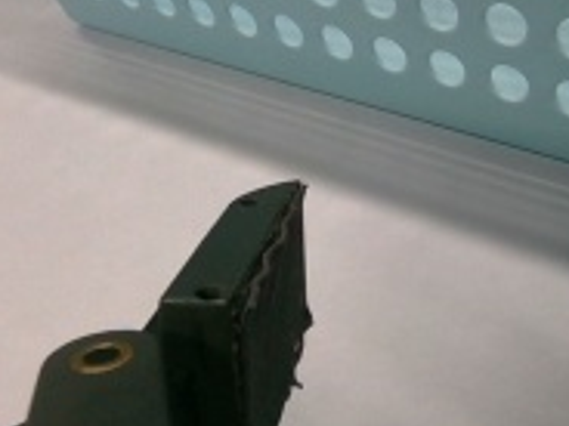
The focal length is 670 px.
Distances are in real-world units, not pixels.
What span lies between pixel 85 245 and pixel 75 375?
110mm

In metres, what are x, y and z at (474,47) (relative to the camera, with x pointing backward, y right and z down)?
(-0.135, 0.040, -0.035)

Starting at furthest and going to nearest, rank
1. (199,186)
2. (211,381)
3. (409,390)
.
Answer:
(199,186) > (409,390) > (211,381)

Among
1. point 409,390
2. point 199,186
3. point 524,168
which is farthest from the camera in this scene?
point 199,186

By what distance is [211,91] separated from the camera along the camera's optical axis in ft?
0.66

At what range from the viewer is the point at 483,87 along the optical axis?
0.469 feet

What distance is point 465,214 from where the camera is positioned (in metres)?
0.15

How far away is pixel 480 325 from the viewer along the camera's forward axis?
12.8 cm

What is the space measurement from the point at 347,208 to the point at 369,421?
2.05 inches

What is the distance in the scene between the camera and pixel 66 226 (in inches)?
7.07

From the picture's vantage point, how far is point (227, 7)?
17.9cm

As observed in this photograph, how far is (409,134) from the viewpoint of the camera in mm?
166

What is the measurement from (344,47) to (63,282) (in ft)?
0.28

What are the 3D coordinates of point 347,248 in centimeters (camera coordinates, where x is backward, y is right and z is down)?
(-15.0, 1.5, 0.8)

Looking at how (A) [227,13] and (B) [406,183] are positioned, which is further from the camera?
(A) [227,13]

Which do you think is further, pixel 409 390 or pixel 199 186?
pixel 199 186

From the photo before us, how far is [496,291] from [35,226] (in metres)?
0.12

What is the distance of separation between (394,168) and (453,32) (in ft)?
0.12

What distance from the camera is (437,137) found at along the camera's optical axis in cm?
16.3

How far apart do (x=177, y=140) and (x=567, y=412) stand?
0.12 metres

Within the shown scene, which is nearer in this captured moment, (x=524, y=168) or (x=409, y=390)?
(x=409, y=390)

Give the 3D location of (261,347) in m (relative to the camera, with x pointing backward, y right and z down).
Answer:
(-0.078, -0.002, 0.015)

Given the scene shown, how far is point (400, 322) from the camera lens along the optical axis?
13.4cm
